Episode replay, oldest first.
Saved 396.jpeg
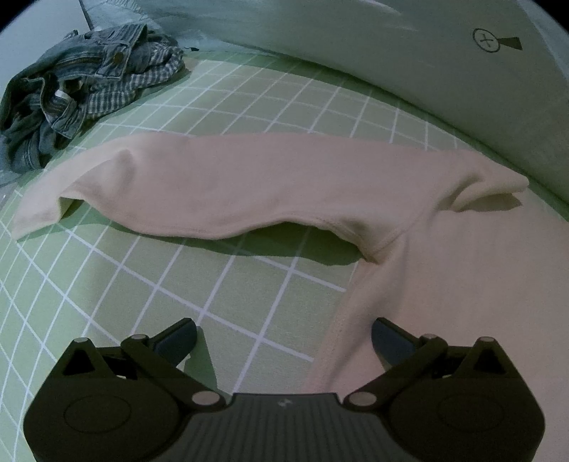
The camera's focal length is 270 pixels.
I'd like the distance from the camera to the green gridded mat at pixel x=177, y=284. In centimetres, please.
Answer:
16.3 cm
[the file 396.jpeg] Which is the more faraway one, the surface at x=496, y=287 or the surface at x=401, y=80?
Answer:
the surface at x=401, y=80
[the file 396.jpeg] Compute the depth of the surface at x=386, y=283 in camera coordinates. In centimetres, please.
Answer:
16.2 cm
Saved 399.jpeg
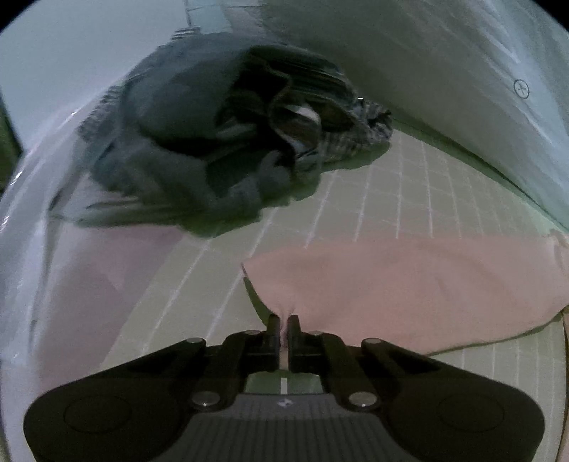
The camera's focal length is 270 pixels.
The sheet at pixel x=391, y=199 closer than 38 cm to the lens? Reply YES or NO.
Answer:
YES
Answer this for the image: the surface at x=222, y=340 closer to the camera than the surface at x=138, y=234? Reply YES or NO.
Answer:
YES
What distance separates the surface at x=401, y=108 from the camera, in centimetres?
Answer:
36.6 cm
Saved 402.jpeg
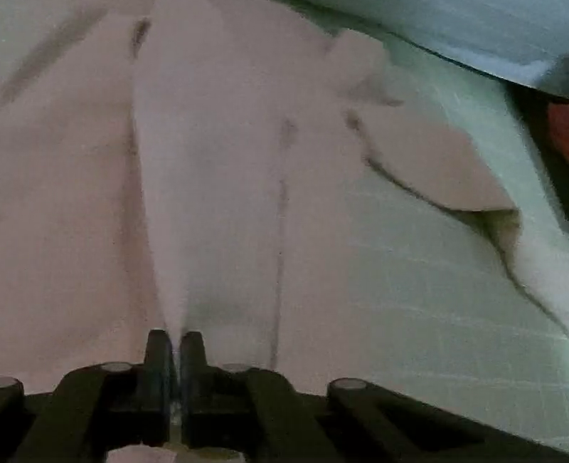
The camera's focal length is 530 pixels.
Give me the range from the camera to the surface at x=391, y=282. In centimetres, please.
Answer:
36.0 cm
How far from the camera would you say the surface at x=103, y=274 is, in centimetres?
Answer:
24.3 cm
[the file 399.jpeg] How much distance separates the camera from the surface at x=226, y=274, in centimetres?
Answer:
20.2 cm
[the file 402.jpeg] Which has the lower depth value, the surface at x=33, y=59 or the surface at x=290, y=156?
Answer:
the surface at x=33, y=59
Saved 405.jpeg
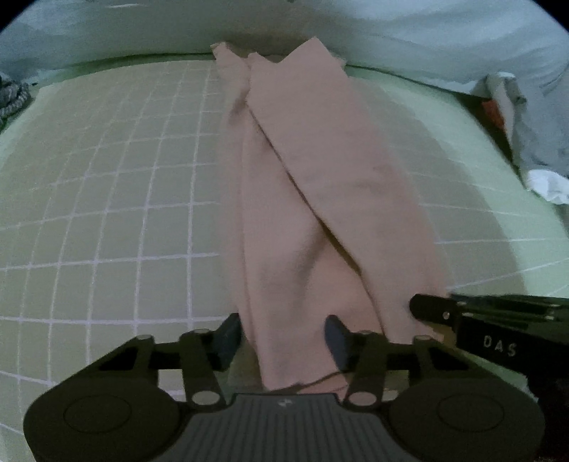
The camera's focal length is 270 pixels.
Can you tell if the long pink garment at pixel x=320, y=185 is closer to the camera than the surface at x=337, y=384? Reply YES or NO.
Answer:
NO
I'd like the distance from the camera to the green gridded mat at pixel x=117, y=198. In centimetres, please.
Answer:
18.4 cm
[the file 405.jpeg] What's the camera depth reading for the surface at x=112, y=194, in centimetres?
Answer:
18.6 cm
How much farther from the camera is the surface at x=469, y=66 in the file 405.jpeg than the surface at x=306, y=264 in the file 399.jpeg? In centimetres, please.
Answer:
16.7 cm
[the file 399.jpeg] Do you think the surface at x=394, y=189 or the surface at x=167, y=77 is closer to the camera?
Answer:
the surface at x=167, y=77
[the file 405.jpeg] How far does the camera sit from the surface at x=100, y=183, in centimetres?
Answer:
18.8 cm
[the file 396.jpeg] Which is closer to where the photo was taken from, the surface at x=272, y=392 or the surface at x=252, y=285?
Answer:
the surface at x=272, y=392
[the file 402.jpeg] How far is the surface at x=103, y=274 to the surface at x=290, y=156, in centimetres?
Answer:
17.7 cm
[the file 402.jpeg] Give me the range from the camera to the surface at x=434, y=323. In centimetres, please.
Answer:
36.1 cm
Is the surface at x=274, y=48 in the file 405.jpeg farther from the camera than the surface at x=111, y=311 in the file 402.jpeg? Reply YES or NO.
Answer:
YES
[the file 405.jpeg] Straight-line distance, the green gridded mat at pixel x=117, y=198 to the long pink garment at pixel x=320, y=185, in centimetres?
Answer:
17.1 cm
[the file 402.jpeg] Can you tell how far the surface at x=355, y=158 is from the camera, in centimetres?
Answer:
41.6 cm
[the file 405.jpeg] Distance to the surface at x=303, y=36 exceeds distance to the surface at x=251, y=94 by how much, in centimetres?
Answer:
4.7 cm
